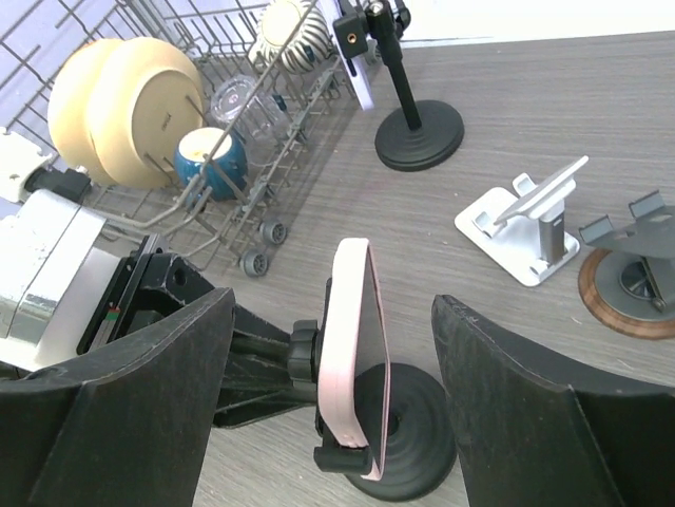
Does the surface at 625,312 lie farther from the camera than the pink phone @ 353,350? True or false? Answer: True.
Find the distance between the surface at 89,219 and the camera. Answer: Approximately 14.0 cm.
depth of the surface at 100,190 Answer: Approximately 72.5 cm.
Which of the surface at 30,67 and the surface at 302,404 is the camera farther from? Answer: The surface at 30,67.
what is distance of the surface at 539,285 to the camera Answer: Approximately 37.7 cm.
